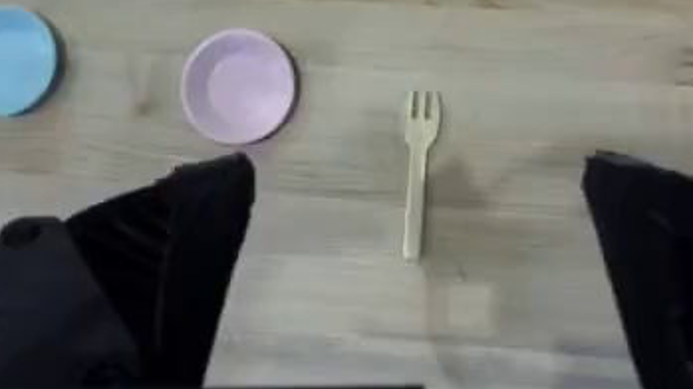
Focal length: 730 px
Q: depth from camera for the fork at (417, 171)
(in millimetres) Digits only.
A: 487
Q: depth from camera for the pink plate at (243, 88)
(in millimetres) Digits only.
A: 505
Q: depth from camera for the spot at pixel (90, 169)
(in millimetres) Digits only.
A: 530
